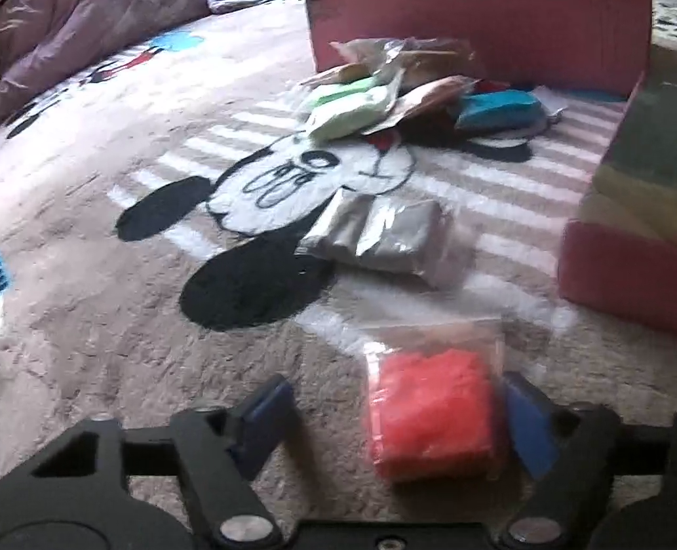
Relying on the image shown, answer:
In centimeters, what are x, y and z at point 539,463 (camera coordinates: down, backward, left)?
(3.8, -8.6, -3.9)

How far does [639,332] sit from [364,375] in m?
0.095

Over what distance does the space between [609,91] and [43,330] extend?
0.382 meters

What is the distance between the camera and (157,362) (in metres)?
0.184

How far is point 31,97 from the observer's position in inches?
26.45

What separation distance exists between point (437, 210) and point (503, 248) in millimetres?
31

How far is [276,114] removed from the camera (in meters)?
0.341

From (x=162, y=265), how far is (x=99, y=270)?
1.73 inches

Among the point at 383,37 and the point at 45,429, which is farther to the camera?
the point at 383,37

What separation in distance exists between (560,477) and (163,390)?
14.9 centimetres

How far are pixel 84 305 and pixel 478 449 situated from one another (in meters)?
0.197

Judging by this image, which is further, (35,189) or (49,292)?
(35,189)

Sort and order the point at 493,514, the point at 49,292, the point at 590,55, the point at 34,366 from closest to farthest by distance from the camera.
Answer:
the point at 493,514
the point at 34,366
the point at 49,292
the point at 590,55

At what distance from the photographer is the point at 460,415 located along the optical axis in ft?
0.374

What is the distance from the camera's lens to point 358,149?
0.878ft

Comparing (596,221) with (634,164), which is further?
(634,164)

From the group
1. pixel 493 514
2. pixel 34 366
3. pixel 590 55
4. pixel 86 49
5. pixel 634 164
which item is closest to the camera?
pixel 493 514

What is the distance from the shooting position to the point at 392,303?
0.584ft

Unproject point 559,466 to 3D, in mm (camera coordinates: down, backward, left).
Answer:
(30, -66, -34)

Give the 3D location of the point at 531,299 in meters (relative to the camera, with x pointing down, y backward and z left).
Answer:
(0.009, -0.164, -0.068)

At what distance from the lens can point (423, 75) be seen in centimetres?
29.1

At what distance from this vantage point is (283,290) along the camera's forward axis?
0.643 ft

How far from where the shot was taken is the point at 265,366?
0.562ft
